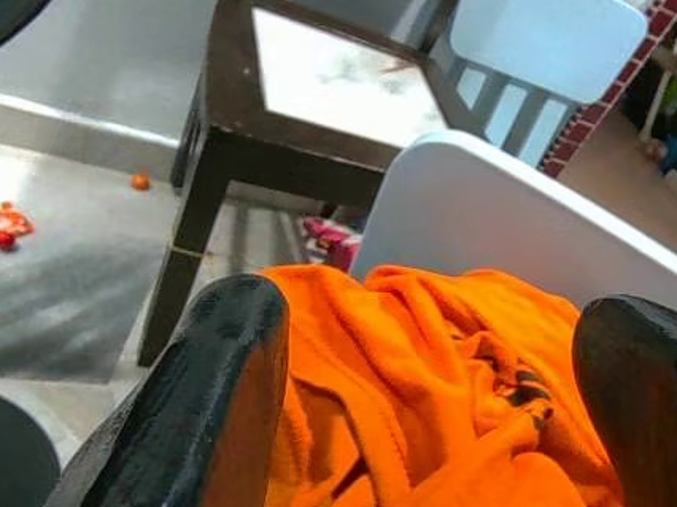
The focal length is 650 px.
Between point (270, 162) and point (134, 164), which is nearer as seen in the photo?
point (270, 162)

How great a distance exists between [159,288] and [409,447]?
66.9cm

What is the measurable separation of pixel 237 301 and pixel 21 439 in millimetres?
841

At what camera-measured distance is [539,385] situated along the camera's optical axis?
0.931 ft

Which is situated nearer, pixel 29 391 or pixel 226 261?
pixel 29 391

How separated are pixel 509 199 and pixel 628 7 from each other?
2.989 ft

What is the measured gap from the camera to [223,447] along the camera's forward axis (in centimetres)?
6.4

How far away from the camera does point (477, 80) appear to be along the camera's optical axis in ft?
3.786

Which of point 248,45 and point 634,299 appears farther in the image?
point 248,45

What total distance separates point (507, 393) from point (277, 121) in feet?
1.717

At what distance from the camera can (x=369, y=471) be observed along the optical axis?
0.230m

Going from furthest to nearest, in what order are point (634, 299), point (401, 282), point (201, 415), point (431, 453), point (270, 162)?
point (270, 162), point (401, 282), point (431, 453), point (634, 299), point (201, 415)

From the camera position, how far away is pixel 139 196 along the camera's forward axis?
47.47 inches

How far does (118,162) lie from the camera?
121.0 cm

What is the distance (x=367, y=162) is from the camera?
0.751 metres

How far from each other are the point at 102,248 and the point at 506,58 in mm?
759

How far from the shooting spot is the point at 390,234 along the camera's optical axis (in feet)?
1.374

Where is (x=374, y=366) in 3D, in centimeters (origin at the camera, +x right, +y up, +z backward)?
(1.5, -4.7, -26.9)

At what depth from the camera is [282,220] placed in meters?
1.352

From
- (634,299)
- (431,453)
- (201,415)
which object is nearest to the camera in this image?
(201,415)

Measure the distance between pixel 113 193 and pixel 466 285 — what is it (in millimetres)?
980

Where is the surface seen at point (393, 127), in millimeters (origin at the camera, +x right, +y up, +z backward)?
(72, 164, -844)

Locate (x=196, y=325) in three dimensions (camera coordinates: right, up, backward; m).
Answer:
(-0.017, -0.009, -0.081)
